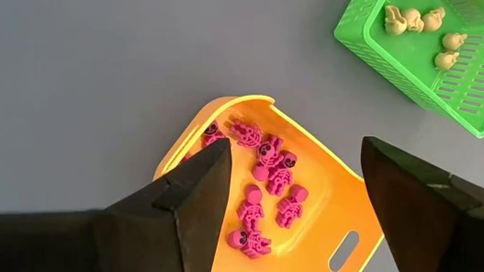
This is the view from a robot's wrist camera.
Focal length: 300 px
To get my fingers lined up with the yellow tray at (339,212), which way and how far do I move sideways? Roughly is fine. 4 centimetres right.
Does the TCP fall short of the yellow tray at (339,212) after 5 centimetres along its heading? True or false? True.
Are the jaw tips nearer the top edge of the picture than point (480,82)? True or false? False.
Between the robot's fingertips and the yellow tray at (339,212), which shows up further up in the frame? The robot's fingertips.
